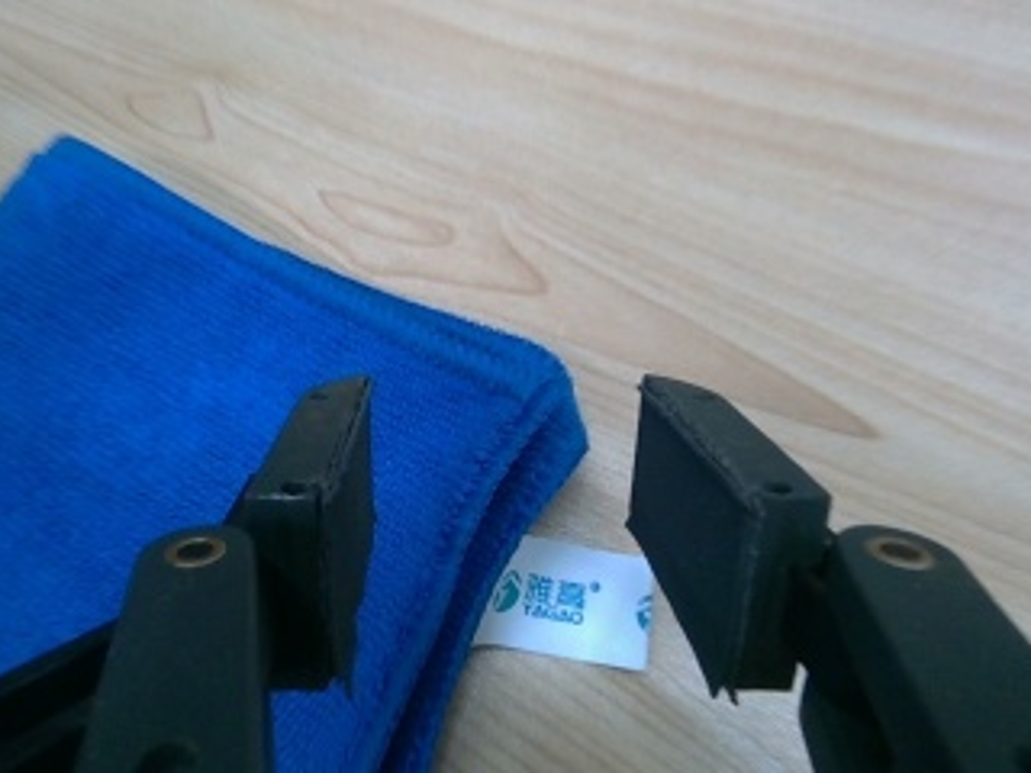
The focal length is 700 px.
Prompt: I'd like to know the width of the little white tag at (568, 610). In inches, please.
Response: 1.1

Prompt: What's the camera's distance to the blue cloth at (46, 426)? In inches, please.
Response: 5.8

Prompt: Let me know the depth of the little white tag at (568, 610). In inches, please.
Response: 5.1

